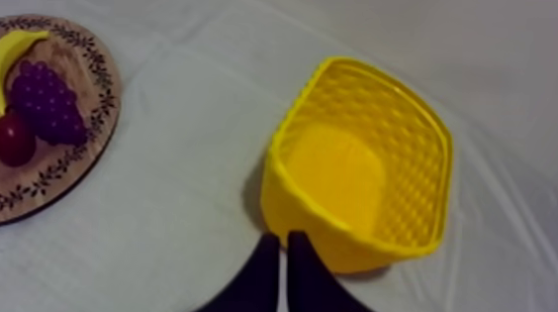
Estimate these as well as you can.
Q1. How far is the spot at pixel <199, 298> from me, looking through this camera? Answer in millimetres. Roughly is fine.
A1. about 326 mm

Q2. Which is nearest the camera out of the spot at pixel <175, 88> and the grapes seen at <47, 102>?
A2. the grapes seen at <47, 102>

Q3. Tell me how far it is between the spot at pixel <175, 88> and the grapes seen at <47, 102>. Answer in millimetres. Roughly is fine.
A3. about 160 mm

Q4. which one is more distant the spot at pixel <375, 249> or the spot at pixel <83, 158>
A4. the spot at pixel <83, 158>

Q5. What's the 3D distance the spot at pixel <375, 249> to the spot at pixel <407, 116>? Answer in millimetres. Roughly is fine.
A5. about 211 mm

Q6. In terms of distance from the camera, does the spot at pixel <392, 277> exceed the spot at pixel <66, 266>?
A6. yes

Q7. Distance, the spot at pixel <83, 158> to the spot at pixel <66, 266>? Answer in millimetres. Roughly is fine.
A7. about 108 mm

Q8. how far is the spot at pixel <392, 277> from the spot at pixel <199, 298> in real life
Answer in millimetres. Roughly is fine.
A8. about 215 mm

